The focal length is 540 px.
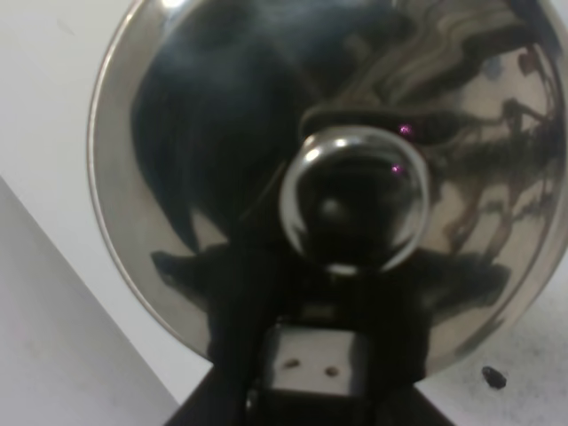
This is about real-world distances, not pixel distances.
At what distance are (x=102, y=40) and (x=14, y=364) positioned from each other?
20.9 centimetres

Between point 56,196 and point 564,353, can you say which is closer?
point 564,353

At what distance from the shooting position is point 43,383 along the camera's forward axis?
339 mm

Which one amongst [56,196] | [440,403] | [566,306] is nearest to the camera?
[566,306]

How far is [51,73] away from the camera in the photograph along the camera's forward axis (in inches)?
11.51

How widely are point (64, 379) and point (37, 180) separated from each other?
12.7 centimetres

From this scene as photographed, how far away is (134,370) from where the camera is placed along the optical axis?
0.353 meters

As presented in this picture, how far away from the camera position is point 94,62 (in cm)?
26.8

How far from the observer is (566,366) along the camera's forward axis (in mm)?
187

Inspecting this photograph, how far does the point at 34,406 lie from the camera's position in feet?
1.081

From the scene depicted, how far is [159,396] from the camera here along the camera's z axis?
0.354 m

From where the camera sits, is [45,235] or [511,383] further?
[45,235]

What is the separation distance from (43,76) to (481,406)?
0.888ft

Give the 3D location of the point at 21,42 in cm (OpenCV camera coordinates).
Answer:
(-14.3, -9.1, 29.7)

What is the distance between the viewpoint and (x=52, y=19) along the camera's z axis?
10.81 inches

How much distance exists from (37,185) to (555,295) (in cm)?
30.1

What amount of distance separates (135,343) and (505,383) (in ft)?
0.766

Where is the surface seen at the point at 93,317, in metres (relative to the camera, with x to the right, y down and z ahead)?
(-0.125, 0.071, 0.359)

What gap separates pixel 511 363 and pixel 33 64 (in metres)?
0.278

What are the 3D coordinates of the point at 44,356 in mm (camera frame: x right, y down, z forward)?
(-152, 93, 346)

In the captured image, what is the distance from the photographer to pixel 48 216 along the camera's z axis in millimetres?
353

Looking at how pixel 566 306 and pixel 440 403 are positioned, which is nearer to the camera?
pixel 566 306

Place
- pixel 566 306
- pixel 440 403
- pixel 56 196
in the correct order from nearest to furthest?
pixel 566 306, pixel 440 403, pixel 56 196
